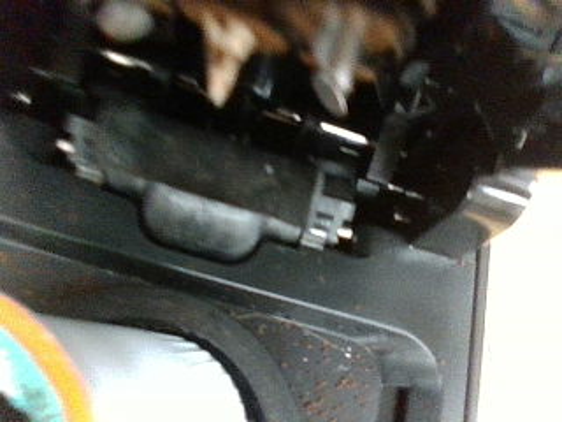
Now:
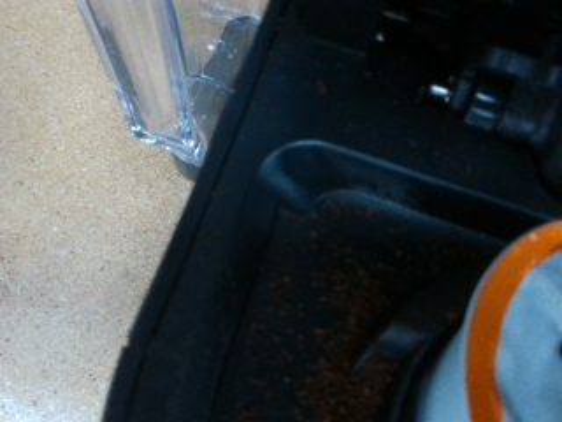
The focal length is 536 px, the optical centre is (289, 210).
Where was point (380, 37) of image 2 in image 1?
[25, 98]
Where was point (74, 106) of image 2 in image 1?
out of view
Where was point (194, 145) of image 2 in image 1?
out of view
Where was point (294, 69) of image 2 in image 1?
out of view
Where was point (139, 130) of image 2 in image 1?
out of view
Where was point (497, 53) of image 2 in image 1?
[79, 120]
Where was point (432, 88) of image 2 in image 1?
[56, 146]
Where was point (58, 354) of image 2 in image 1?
out of view
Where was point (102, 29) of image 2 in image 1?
out of view
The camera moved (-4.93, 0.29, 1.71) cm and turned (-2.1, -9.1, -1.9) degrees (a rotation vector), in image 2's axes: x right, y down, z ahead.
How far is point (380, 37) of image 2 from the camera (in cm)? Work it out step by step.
Same point in image 1: (25, 98)
Lens distortion: small
Corrected for the turn = (25, 98) rotated by (2.1, 9.1, 1.9) degrees = (126, 78)
Parallax in x = 126 - 380 = -254 px
Pixels from centre = 126 - 289 = -163 px
Depth = (focal length · move right - pixels from centre · move ahead) / parallax = (536 · (-4.93) - (-163) · 1.71) / (-254) = (-2642.48 - (-278.73)) / (-254) = -2363.75 / (-254) = 9.3 cm
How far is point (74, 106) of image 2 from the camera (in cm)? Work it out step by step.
Same point in image 1: out of view, so can't triangulate
Depth ≈ 37.4 cm
